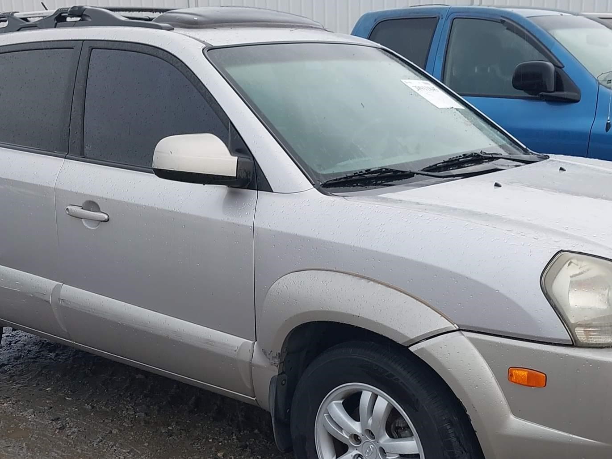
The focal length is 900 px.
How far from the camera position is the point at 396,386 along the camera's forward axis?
3002mm

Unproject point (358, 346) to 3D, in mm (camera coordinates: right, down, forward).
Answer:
(182, 410, 3130)

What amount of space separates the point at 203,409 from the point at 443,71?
3464mm

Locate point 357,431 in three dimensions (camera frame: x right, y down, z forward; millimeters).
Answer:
(183, 721, 3166)

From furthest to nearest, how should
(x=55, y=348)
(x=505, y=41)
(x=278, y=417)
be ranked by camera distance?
(x=505, y=41), (x=55, y=348), (x=278, y=417)

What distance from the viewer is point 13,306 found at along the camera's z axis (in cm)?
437

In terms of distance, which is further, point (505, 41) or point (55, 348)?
point (505, 41)

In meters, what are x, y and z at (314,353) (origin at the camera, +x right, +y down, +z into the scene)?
(0.03, 0.47, 3.40)

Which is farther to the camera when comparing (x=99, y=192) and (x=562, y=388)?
(x=99, y=192)

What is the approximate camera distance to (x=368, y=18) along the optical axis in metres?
7.40

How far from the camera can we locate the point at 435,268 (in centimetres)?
291

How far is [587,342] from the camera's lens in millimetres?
2710

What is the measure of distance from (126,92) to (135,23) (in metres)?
0.38

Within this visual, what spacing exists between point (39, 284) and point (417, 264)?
6.75 feet

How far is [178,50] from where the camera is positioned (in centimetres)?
382

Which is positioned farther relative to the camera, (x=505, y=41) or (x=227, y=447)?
(x=505, y=41)

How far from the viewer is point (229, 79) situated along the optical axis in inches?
144

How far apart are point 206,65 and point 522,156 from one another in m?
1.48

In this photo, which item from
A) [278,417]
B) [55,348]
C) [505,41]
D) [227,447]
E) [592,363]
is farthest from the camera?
[505,41]

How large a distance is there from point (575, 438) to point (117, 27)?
271 centimetres

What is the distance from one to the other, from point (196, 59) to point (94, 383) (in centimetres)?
209

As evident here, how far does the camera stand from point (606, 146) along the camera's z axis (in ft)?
19.4

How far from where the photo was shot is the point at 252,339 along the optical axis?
343 cm
